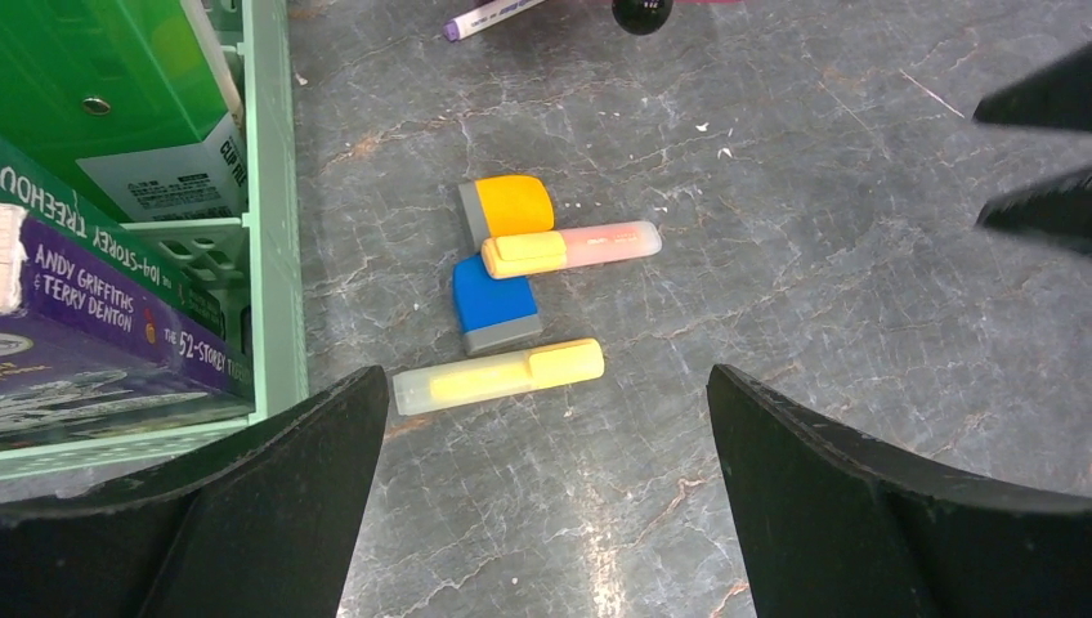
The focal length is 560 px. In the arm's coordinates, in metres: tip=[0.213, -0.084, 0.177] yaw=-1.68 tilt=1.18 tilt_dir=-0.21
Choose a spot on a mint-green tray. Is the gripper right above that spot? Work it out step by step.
Mint-green tray: pixel (247, 241)
Where the gripper would land: (480, 430)
Offset right in the picture ≈ -0.110 m
Offset up in the picture ≈ 0.072 m
Picture right, in the arm's axes = (cos(yaw), sin(yaw)) = (cos(-1.68), sin(-1.68)) = (-0.109, -0.994)
Picture up, in the arm's axes = (-sin(yaw), cos(yaw)) = (0.994, -0.109)
Move = offset right × picture right + offset up × picture up = -0.110 × (-0.109, -0.994) + 0.072 × (0.994, -0.109) = (0.084, 0.101) m
New position = tip + move = (0.213, -0.084) + (0.084, 0.101) = (0.297, 0.017) m
Distance to move = √(0.084² + 0.101²) = 0.131 m
Lined up (within 0.02 m)? 0.131 ≥ 0.02, so no
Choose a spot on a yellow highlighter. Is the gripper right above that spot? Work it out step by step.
Yellow highlighter: pixel (475, 380)
Where the gripper would land: (480, 430)
Offset right in the picture ≈ -0.004 m
Offset up in the picture ≈ 0.026 m
Picture right, in the arm's axes = (cos(yaw), sin(yaw)) = (cos(-1.68), sin(-1.68)) = (-0.109, -0.994)
Picture up, in the arm's axes = (-sin(yaw), cos(yaw)) = (0.994, -0.109)
Move = offset right × picture right + offset up × picture up = -0.004 × (-0.109, -0.994) + 0.026 × (0.994, -0.109) = (0.026, 0.001) m
New position = tip + move = (0.213, -0.084) + (0.026, 0.001) = (0.239, -0.083) m
Distance to move = √(0.026² + 0.001²) = 0.026 m
Lined up (within 0.02 m)? 0.026 ≥ 0.02, so no
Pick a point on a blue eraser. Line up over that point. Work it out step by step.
Blue eraser: pixel (495, 301)
Where the gripper would land: (480, 430)
Offset right in the picture ≈ 0.004 m
Offset up in the picture ≈ 0.068 m
Picture right, in the arm's axes = (cos(yaw), sin(yaw)) = (cos(-1.68), sin(-1.68)) = (-0.109, -0.994)
Picture up, in the arm's axes = (-sin(yaw), cos(yaw)) = (0.994, -0.109)
Move = offset right × picture right + offset up × picture up = 0.004 × (-0.109, -0.994) + 0.068 × (0.994, -0.109) = (0.067, -0.011) m
New position = tip + move = (0.213, -0.084) + (0.067, -0.011) = (0.280, -0.095) m
Distance to move = √(0.067² + (-0.011)²) = 0.068 m
Lined up before moving (within 0.02 m)? 0.068 ≥ 0.02, so no
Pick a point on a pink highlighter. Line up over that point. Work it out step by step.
Pink highlighter: pixel (528, 254)
Where the gripper would land: (480, 430)
Offset right in the picture ≈ 0.020 m
Offset up in the picture ≈ 0.092 m
Picture right, in the arm's axes = (cos(yaw), sin(yaw)) = (cos(-1.68), sin(-1.68)) = (-0.109, -0.994)
Picture up, in the arm's axes = (-sin(yaw), cos(yaw)) = (0.994, -0.109)
Move = offset right × picture right + offset up × picture up = 0.020 × (-0.109, -0.994) + 0.092 × (0.994, -0.109) = (0.089, -0.030) m
New position = tip + move = (0.213, -0.084) + (0.089, -0.030) = (0.302, -0.114) m
Distance to move = √(0.089² + (-0.030)²) = 0.094 m
Lined up before moving (within 0.02 m)? 0.094 ≥ 0.02, so no
